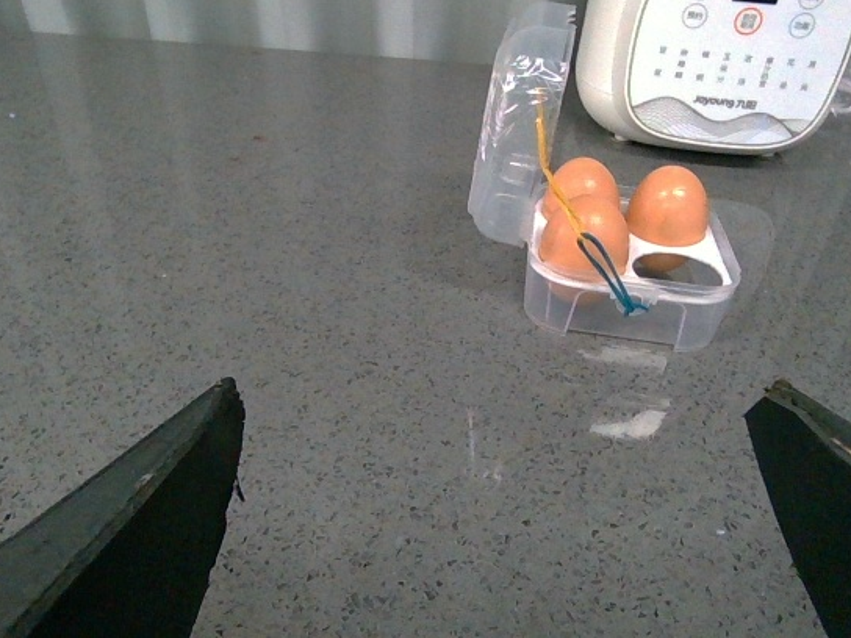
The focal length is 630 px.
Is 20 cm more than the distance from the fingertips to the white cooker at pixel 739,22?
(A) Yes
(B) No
B
